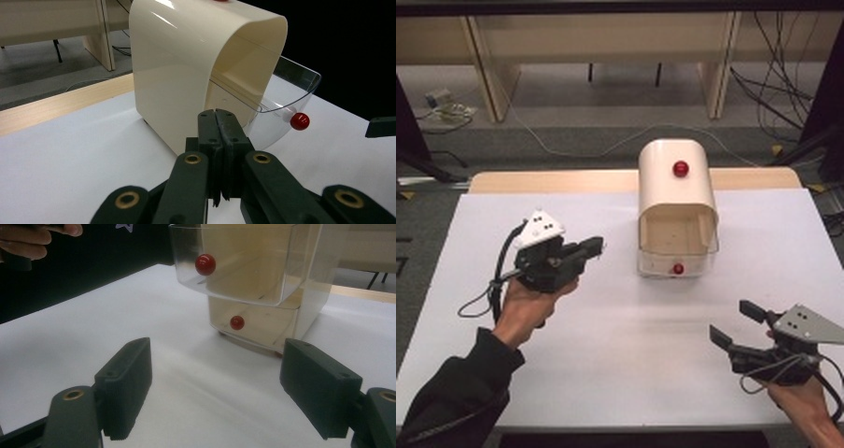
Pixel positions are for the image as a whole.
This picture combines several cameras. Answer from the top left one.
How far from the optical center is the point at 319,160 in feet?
1.143

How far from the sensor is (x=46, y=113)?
0.382 meters

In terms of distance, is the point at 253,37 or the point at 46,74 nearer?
the point at 253,37

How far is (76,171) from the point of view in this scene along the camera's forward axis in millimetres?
279

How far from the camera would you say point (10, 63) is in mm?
1701

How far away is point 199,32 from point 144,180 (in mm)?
208

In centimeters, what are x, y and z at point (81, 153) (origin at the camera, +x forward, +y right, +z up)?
(30.1, -17.4, -6.2)

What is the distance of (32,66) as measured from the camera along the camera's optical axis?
169.6 centimetres

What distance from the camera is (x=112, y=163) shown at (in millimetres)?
295

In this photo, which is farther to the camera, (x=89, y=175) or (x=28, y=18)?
(x=28, y=18)

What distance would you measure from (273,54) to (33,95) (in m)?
1.723

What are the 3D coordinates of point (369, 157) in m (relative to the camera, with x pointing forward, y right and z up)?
(0.367, 0.313, -0.082)

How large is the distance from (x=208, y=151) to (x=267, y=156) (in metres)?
0.022

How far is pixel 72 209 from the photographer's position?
0.241m

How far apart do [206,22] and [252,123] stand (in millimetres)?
101

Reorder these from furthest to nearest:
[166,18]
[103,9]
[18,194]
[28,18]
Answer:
1. [103,9]
2. [28,18]
3. [18,194]
4. [166,18]

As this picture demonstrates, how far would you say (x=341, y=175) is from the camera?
12.89 inches
